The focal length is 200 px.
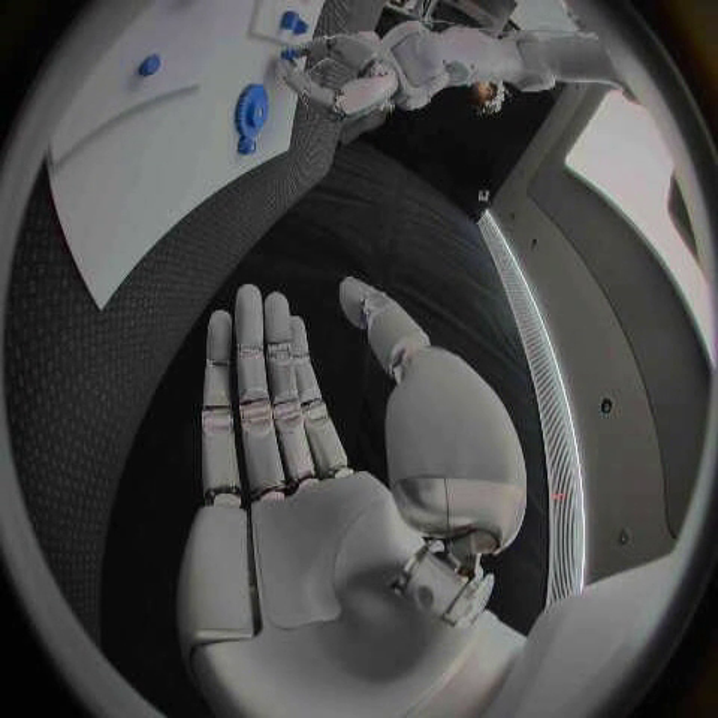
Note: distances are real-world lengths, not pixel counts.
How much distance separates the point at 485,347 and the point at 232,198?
139.1 centimetres

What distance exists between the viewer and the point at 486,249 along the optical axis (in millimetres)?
2183

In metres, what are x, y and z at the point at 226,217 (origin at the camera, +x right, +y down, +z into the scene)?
(-0.195, -0.172, 0.242)

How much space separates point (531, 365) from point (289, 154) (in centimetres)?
184.9

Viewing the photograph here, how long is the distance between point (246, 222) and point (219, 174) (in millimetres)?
126

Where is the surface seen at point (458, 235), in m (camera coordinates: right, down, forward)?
(1.154, -1.071, 1.862)

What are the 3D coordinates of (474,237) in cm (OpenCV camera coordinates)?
(158.8, -125.8, 214.7)

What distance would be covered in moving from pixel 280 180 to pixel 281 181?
0.034 ft

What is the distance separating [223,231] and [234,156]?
0.095 metres

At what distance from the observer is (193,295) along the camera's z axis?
9.24 inches

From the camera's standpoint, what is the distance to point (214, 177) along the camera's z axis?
0.571ft

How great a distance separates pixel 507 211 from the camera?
188.5cm

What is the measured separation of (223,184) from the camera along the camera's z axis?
19.8 cm

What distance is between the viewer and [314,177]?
0.550 m

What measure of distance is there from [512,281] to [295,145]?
226.2 centimetres

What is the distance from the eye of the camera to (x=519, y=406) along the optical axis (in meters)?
1.045

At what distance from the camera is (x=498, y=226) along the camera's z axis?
2047 millimetres

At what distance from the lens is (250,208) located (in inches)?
11.65
